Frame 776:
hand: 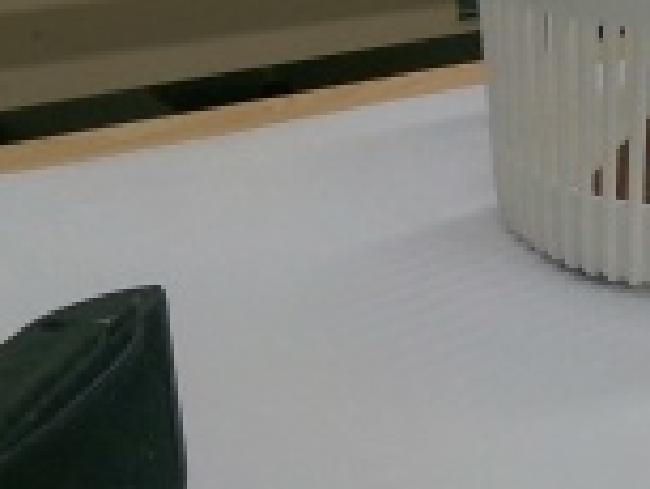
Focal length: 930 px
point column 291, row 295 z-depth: 30 cm
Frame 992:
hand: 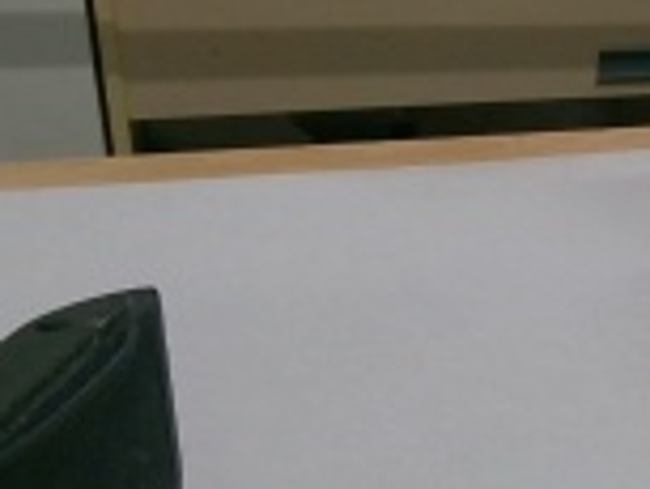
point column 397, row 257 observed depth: 36 cm
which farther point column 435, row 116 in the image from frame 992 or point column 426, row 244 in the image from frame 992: Point column 435, row 116 in the image from frame 992
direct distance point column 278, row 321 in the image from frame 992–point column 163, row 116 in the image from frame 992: 121 cm
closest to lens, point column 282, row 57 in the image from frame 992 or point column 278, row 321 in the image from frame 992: Point column 278, row 321 in the image from frame 992
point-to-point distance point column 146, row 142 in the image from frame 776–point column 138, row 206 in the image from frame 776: 10 cm
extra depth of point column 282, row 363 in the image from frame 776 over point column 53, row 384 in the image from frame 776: 19 cm
